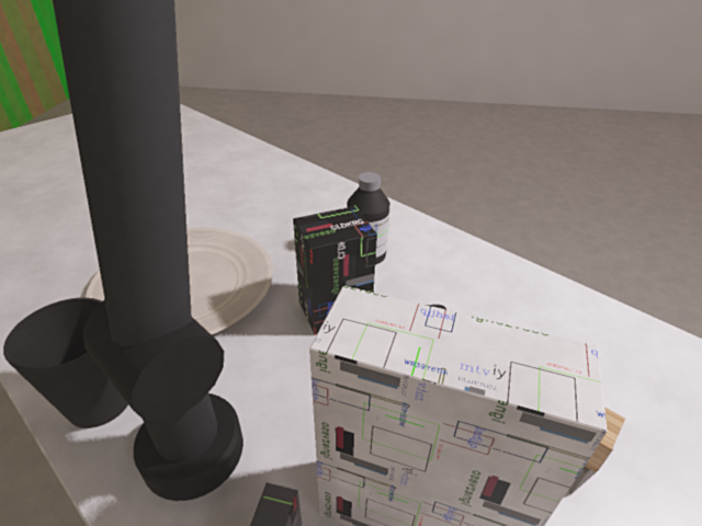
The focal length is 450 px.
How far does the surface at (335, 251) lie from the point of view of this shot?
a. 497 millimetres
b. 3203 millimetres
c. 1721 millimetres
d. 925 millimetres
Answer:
a. 497 millimetres
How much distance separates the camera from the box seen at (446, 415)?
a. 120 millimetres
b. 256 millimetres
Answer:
b. 256 millimetres
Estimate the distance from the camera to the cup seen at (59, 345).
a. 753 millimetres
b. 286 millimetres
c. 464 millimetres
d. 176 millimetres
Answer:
c. 464 millimetres
